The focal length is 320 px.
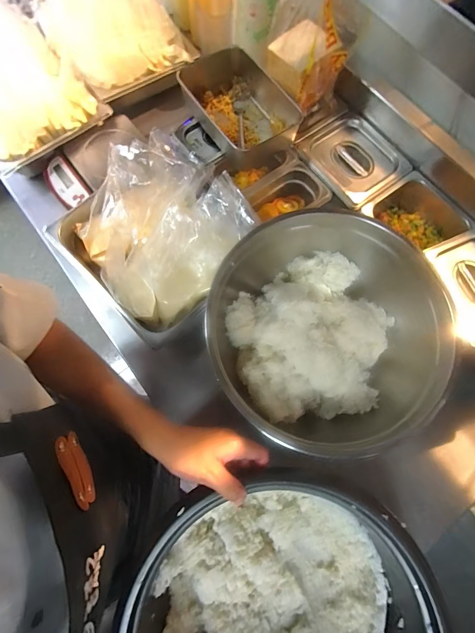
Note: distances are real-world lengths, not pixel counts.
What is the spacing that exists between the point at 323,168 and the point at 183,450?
550mm

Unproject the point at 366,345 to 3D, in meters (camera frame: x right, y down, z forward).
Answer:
(0.211, 0.047, 0.517)

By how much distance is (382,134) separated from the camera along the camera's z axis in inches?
24.65

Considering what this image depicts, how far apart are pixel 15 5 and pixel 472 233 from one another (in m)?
1.019

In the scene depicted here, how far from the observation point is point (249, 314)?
543 millimetres

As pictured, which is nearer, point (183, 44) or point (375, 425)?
point (375, 425)

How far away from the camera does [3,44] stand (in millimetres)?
657

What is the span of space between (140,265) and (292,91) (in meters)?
0.401

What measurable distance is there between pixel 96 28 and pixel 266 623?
1.180 meters

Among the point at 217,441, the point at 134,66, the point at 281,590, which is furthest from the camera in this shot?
the point at 134,66

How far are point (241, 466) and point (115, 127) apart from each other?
72.8 cm

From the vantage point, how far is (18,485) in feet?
0.796

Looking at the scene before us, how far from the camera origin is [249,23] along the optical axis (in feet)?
1.935

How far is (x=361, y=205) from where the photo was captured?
582 mm

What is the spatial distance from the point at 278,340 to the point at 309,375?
7.6 centimetres

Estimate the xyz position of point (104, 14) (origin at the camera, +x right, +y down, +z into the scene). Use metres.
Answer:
(-0.289, -0.655, 0.683)

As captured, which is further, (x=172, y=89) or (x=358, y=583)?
(x=172, y=89)

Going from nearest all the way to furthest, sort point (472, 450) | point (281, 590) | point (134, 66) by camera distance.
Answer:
1. point (281, 590)
2. point (472, 450)
3. point (134, 66)

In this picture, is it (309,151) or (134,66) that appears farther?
(134,66)

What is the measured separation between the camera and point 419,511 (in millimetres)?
537

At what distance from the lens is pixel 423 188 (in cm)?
62.9

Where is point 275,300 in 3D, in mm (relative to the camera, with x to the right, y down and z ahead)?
(67, -29, 560)

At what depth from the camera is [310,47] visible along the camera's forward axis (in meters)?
0.501
